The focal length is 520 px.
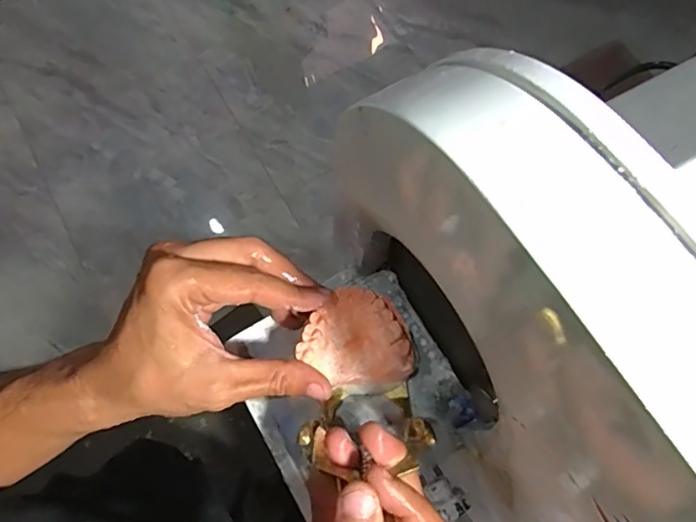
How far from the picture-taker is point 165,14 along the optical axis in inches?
67.58

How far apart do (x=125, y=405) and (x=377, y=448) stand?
0.444 ft

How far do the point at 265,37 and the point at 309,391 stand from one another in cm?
161.2

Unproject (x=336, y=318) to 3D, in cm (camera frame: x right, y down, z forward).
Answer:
(-0.7, 3.4, 30.6)

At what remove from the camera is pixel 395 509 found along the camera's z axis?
0.741ft

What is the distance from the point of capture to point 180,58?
5.639ft

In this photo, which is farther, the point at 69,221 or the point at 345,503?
the point at 69,221

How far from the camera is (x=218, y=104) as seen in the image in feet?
5.244

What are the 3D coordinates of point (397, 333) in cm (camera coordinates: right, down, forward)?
(2.8, 4.1, 29.3)

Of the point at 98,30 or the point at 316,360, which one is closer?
the point at 316,360

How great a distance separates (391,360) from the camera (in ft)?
0.940

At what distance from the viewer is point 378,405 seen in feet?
1.036

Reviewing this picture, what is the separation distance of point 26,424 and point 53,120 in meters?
1.527

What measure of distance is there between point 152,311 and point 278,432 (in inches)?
4.20

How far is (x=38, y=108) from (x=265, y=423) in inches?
63.40

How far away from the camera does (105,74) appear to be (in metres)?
1.730

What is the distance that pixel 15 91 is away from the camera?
5.145ft

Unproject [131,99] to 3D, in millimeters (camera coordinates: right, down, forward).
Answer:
(-662, -493, 1581)

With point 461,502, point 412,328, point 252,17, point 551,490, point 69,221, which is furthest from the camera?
point 252,17

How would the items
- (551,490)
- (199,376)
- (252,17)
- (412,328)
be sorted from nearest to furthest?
(551,490)
(199,376)
(412,328)
(252,17)

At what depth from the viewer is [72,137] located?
5.040ft

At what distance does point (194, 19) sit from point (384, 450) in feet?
5.857
